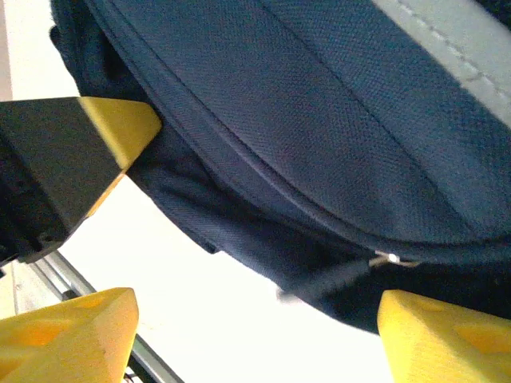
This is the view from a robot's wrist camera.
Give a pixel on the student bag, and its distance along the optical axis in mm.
(x=319, y=120), 84 mm
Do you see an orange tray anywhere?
No.
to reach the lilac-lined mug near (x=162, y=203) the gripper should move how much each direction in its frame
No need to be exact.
I don't see the lilac-lined mug anywhere in the frame.
